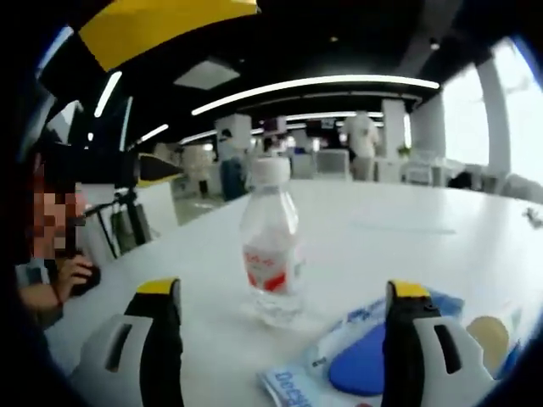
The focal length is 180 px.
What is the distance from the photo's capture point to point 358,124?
217.4 centimetres

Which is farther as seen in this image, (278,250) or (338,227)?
(338,227)

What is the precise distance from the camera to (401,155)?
277.4 cm

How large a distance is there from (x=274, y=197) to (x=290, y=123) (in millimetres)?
5305

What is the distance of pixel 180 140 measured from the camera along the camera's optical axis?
4481 mm

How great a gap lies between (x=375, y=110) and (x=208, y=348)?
19.215 ft

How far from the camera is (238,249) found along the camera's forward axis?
1.133ft

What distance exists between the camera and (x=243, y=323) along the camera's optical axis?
17.4 cm

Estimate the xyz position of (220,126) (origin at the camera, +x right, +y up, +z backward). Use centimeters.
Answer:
(-170.0, 216.5, -454.4)

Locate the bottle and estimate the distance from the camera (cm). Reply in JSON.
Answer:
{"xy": [271, 247], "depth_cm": 13.4}

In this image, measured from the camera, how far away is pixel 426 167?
2.273m

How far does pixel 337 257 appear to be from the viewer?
0.975 ft

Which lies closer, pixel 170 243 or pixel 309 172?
pixel 170 243

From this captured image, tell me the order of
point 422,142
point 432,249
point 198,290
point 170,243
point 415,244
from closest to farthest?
1. point 198,290
2. point 432,249
3. point 415,244
4. point 170,243
5. point 422,142

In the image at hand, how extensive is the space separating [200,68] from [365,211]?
3.064 meters

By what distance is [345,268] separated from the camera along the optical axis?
0.264 metres

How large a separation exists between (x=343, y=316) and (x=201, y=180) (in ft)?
15.640

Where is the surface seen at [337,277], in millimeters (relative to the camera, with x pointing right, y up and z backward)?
(84, -111, -245)
